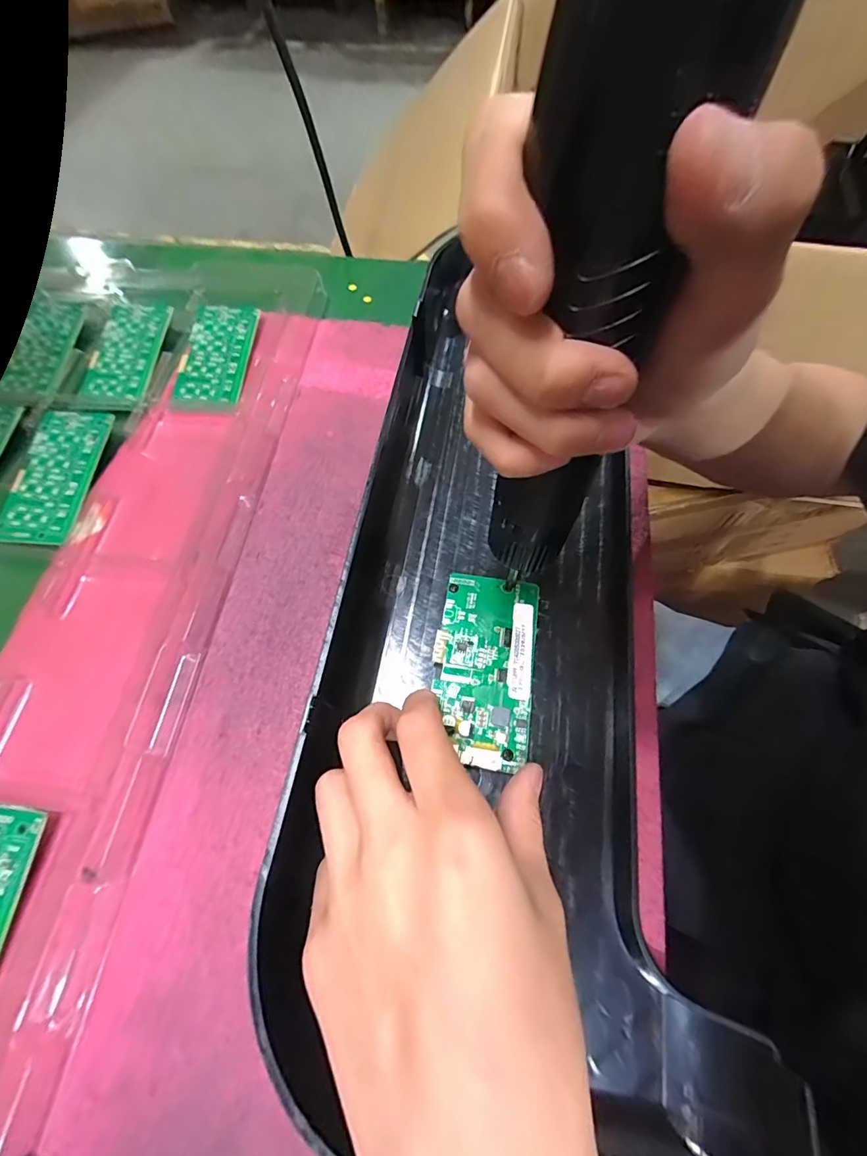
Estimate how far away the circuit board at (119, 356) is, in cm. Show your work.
Edge pixels: (143, 304), (106, 406)
True span ≈ 7.9 cm
Span in the image = √((143 - 106)² + (406 - 304)²) = 109 px
Focal length ≈ 470 px
Distance = focal length · true span / span in the image = 470 · 7.9 / 109 = 34.1 cm
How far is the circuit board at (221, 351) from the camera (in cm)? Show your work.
Edge pixels: (230, 306), (202, 409)
True span ≈ 7.7 cm
Span in the image = √((230 - 202)² + (409 - 306)²) = 107 px
Distance = focal length · true span / span in the image = 470 · 7.7 / 107 = 33.8 cm
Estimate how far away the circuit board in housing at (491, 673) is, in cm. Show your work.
Edge pixels: (488, 577), (475, 769)
True span ≈ 9.4 cm
Span in the image = √((488 - 475)² + (769 - 577)²) = 192 px
Distance = focal length · true span / span in the image = 470 · 9.4 / 192 = 23.0 cm
